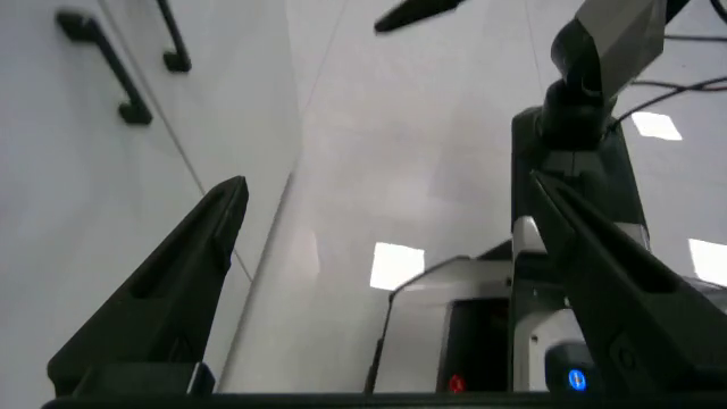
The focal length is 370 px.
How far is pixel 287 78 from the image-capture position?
0.802 m

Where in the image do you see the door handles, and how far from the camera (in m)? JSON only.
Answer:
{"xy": [116, 66], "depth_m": 0.291}

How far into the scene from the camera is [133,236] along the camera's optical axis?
372 millimetres

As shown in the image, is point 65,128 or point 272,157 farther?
point 272,157

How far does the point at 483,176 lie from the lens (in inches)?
40.00

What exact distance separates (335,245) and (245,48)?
0.483m

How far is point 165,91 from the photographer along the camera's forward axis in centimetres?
39.7

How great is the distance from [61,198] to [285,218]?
0.662 meters

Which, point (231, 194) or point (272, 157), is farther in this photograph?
point (272, 157)

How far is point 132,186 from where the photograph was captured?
0.363 m

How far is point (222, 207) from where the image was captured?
113 mm

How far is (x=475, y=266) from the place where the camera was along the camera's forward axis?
27.12 inches

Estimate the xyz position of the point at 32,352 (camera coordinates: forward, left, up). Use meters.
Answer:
(0.275, 0.245, -0.107)

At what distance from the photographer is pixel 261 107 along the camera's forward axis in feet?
2.232

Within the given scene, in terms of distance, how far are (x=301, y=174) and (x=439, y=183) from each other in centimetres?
37.3

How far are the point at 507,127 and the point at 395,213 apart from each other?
0.474 m

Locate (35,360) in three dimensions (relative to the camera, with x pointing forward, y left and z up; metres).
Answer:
(0.279, 0.246, -0.114)

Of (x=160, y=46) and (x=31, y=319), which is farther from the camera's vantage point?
(x=160, y=46)
